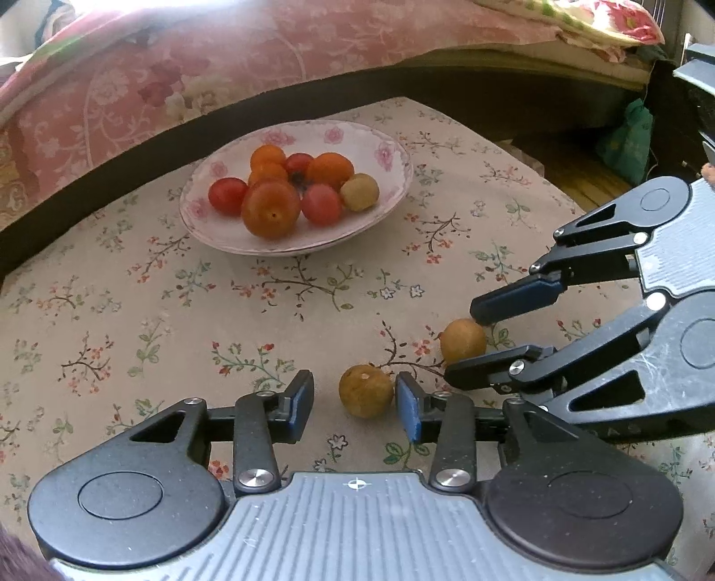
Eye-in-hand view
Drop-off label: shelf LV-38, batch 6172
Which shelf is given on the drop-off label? LV-38
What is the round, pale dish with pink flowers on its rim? A plate
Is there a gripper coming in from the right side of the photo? Yes, a second gripper reaches in from the right.
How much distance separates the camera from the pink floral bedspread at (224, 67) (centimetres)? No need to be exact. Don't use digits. Twenty-two centimetres
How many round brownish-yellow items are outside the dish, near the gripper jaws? There are two of them.
